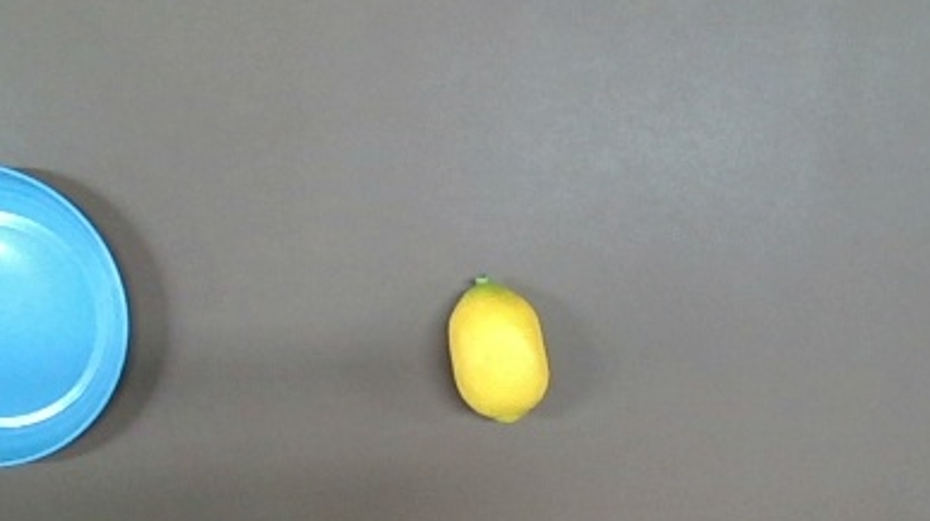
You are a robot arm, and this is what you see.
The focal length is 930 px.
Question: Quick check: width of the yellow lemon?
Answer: Around 0.055 meters, I'd say.

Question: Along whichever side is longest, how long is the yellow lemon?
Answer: 0.093 meters or so.

